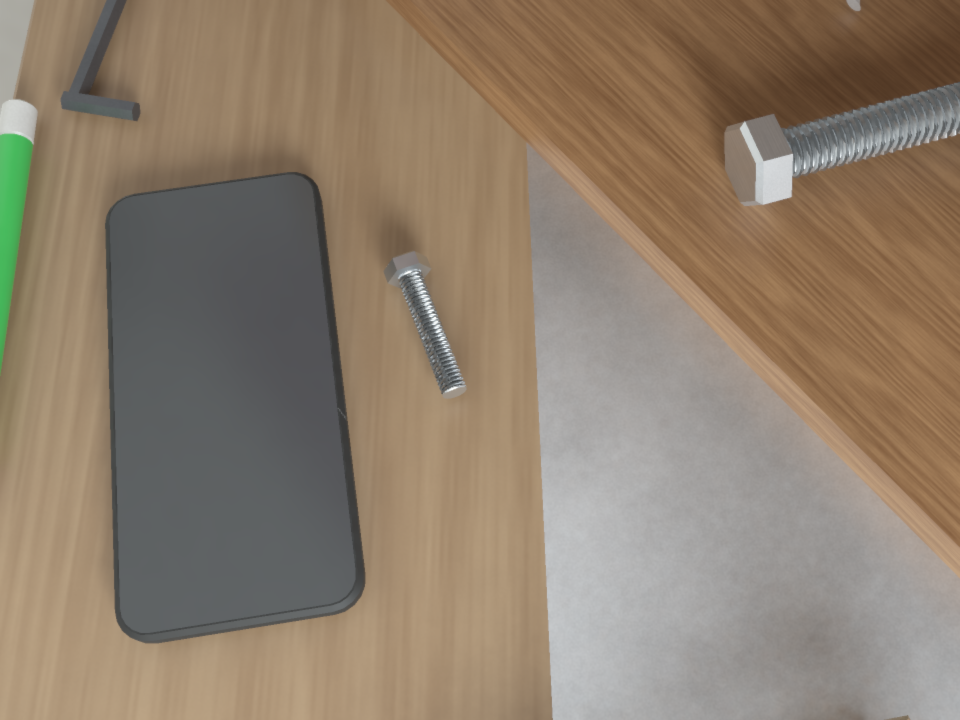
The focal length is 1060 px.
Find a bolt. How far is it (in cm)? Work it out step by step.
Position in the image: (426, 319)
Edges: (401, 254), (454, 396)
Span in pixels = √((454 − 401)² + (396 − 254)²) = 152 px
True span ≈ 4.8 cm
Distance from the camera = focal length × true span / span in pixels = 1060 × 4.8 / 152 = 33.5 cm
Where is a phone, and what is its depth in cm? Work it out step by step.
Position in the image: (227, 412)
Edges: (110, 420), (344, 393)
Span in pixels = √((344 − 110)² + (420 − 393)²) = 236 px
True span ≈ 6.9 cm
Distance from the camera = focal length × true span / span in pixels = 1060 × 6.9 / 236 = 31.0 cm
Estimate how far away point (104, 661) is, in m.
0.292
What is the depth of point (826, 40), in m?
0.352
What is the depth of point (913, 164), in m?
0.333
